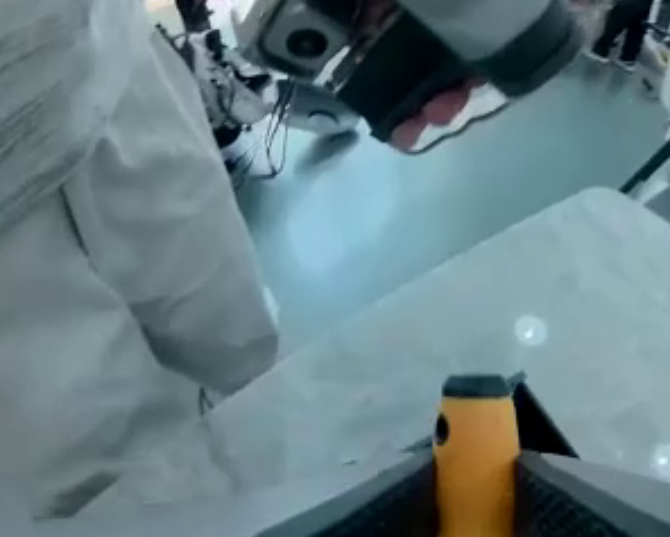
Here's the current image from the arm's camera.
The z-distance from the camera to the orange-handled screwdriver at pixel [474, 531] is 8.4 cm.
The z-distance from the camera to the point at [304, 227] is 129.5 cm.
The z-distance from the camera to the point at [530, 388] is 19.4 cm.
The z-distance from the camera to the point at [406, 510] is 8.0 cm.
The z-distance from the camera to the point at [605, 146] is 140.7 cm.
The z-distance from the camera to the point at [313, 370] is 22.8 cm.
